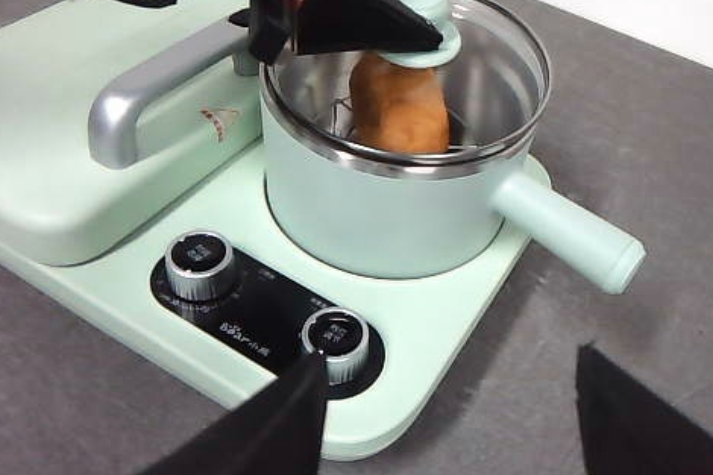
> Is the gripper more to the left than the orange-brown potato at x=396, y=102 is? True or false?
False.
